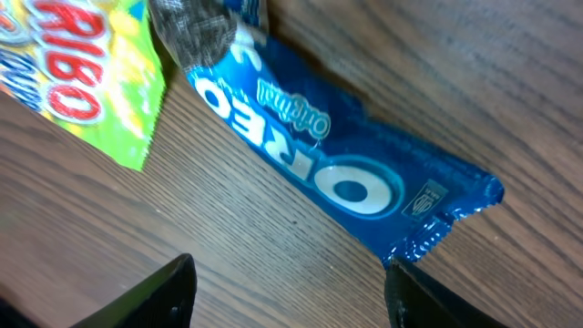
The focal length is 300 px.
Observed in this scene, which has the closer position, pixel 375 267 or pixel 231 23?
pixel 231 23

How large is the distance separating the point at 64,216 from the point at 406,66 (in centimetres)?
24.6

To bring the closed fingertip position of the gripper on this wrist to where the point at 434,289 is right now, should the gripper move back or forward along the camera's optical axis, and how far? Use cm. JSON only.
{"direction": "back", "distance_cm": 2.5}

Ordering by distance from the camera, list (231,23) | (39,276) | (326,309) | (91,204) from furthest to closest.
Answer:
(39,276), (91,204), (326,309), (231,23)

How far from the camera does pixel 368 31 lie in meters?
0.12

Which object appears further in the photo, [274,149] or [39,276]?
[39,276]

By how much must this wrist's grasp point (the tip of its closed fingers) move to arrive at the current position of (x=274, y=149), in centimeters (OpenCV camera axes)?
(-0.5, -4.0, 1.9)

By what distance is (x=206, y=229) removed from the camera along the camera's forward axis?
18.1 centimetres

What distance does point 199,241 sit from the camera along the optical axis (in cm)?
18.6

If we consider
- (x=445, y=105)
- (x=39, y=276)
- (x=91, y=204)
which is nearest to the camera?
(x=445, y=105)

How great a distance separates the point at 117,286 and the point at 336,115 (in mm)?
222

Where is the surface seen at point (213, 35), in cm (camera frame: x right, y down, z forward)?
(-2.5, -4.3, 9.9)

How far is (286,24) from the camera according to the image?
0.13m

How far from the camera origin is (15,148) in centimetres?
20.4

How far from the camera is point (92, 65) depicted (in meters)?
0.14

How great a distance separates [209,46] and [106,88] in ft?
0.27

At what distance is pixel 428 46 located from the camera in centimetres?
11.8

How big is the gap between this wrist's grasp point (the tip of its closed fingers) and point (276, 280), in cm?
9.2

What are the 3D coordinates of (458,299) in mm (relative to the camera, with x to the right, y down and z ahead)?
(38, 30, 65)

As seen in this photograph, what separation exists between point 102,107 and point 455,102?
0.17 meters

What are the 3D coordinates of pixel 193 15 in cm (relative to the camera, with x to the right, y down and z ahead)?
(-3.2, -5.0, 9.9)

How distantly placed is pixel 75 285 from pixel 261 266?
174mm

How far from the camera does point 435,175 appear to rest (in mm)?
107

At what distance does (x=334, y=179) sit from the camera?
0.366 ft

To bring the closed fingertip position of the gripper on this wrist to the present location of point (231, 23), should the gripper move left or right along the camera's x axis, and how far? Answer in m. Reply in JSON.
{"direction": "left", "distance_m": 0.019}

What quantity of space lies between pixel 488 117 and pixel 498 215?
0.05 m

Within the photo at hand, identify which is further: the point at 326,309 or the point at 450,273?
the point at 326,309
